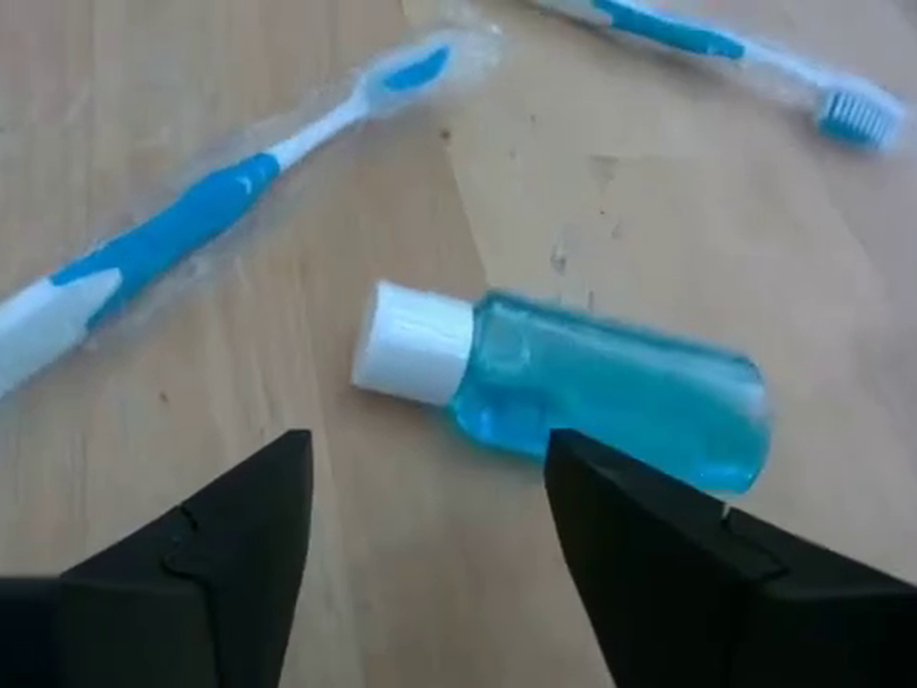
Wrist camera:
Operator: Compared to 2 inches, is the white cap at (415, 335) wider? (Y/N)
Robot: N
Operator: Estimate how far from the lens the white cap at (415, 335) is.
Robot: about 4.8 inches
